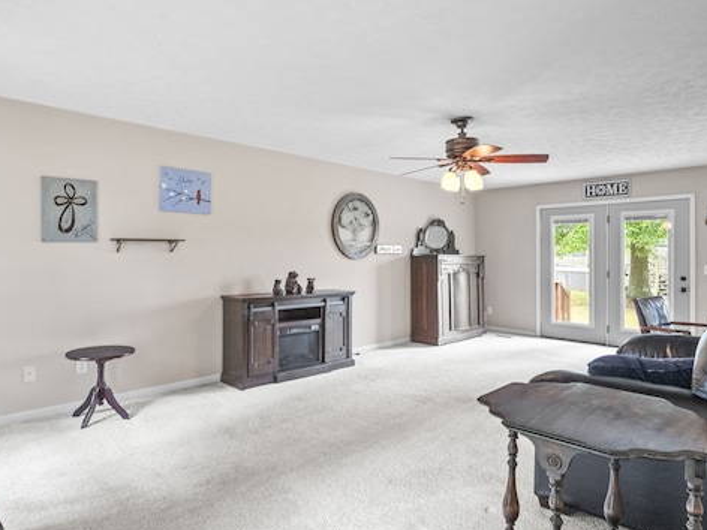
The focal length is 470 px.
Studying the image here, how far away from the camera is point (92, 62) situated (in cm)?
280

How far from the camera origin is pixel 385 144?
4975 millimetres

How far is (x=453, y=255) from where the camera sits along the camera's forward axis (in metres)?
7.04

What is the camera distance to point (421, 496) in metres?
2.50

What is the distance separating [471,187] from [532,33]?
1.48 metres

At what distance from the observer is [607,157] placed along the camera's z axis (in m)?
5.64

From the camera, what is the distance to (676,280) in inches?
249

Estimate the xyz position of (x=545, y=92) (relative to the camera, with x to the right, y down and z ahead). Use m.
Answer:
(1.36, -1.23, 3.49)

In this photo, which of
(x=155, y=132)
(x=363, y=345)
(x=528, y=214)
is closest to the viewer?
(x=155, y=132)

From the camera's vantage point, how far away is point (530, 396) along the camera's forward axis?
1838 millimetres

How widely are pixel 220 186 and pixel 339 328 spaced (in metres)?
2.02

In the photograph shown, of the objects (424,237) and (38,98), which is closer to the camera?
(38,98)

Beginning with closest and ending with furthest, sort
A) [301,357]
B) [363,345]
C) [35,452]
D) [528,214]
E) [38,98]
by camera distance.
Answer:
1. [35,452]
2. [38,98]
3. [301,357]
4. [363,345]
5. [528,214]

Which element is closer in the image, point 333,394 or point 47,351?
point 47,351

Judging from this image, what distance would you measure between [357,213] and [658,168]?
151 inches

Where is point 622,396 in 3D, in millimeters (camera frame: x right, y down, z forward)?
(992, 488, 1827)

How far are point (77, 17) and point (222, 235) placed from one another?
2.62m

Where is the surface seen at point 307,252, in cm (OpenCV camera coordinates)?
(-56, -15, 559)

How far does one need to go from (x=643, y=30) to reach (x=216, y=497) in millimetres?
3309

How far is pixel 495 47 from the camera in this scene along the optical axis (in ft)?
9.03

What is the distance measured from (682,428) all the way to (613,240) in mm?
5982

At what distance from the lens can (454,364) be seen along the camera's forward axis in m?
5.54

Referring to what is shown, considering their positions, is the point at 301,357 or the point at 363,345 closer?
the point at 301,357
